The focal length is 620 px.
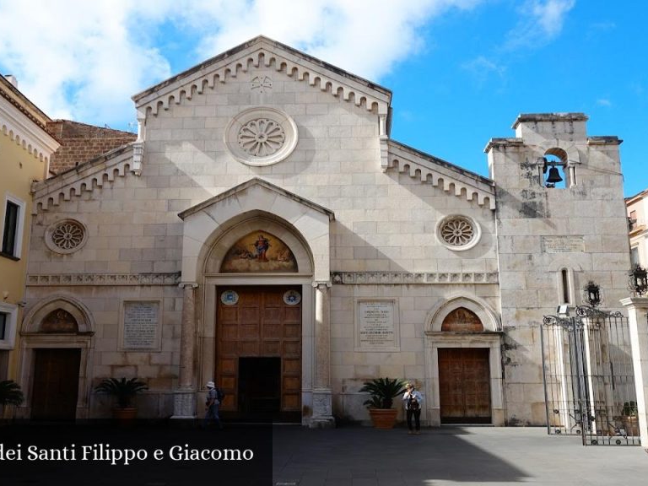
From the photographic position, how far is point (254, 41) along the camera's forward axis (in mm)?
21094

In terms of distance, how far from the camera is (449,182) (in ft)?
65.6

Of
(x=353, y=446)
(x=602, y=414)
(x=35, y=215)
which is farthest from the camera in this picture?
(x=35, y=215)

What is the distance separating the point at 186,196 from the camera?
20.3 metres

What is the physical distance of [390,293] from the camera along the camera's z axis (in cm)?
1944

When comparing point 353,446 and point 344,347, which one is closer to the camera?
point 353,446

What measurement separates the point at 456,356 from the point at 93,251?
12.1 m

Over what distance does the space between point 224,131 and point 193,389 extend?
8450mm

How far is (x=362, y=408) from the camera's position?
18779 millimetres

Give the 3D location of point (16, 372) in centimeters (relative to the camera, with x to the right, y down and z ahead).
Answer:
(-964, 406, 1913)

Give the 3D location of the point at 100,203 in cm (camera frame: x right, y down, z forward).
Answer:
(-739, -130, 2033)

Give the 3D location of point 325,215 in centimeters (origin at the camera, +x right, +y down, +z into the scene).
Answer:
(3, -84, 1903)

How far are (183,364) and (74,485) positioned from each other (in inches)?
341

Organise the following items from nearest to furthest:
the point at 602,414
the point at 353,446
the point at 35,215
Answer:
1. the point at 353,446
2. the point at 602,414
3. the point at 35,215

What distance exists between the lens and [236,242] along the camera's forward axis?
20122mm

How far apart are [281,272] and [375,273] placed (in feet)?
9.81

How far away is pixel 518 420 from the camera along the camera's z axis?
18.5 meters

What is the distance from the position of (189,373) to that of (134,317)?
2.80 meters

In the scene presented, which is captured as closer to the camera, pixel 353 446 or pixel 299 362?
pixel 353 446

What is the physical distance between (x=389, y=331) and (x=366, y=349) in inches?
35.6

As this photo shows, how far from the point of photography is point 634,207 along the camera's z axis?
44.1 meters

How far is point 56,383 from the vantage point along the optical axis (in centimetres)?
1946
